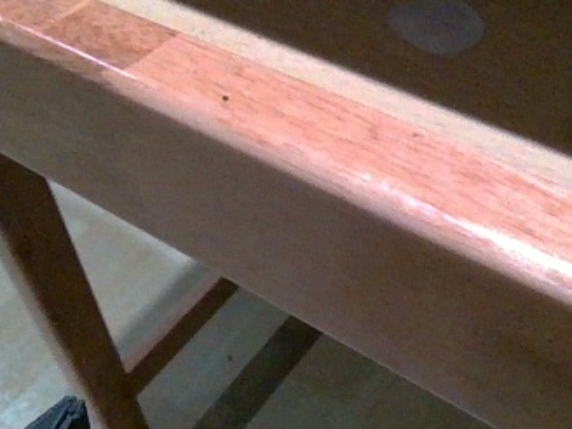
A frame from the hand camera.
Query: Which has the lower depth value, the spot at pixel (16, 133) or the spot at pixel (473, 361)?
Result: It's the spot at pixel (473, 361).
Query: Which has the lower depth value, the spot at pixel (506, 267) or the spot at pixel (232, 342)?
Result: It's the spot at pixel (506, 267).
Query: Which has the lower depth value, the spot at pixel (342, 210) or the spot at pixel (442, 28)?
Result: It's the spot at pixel (342, 210).
